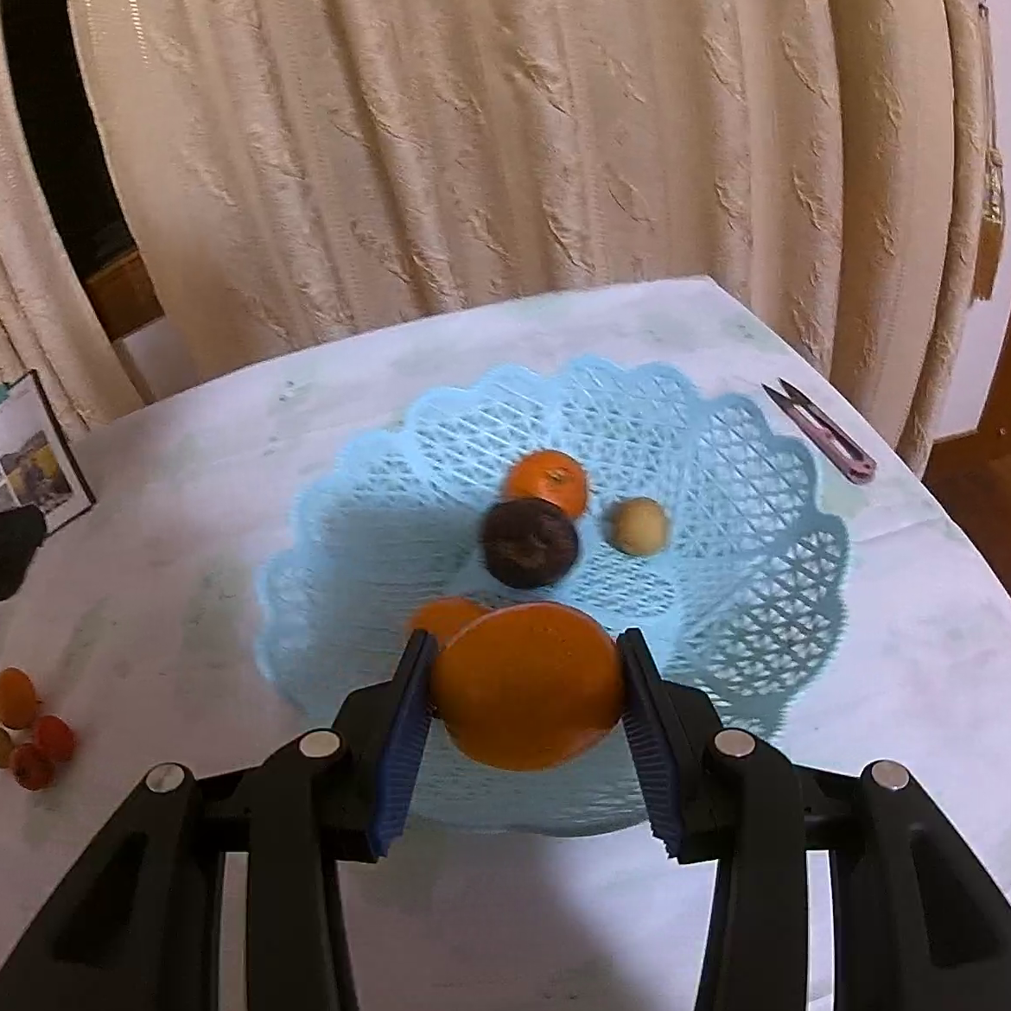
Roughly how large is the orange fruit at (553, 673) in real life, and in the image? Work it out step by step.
True span ≈ 3.8 cm
Opposite edges: (447, 727), (614, 643)
Span in pixels = √((614 − 447)² + (727 − 643)²) = 187 px
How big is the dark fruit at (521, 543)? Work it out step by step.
True span ≈ 3.8 cm
Opposite edges: (483, 550), (576, 535)
Span in pixels = √((576 − 483)² + (550 − 535)²) = 94 px
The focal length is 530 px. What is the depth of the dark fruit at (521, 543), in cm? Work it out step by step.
Distance = focal length × true span / span in pixels = 530 × 3.8 / 94 = 21.4 cm
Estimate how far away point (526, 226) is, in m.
0.59
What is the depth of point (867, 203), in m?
0.54
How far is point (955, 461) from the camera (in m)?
1.08
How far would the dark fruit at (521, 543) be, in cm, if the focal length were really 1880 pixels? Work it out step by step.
Distance = focal length × true span / span in pixels = 1880 × 3.8 / 94 = 76.0 cm
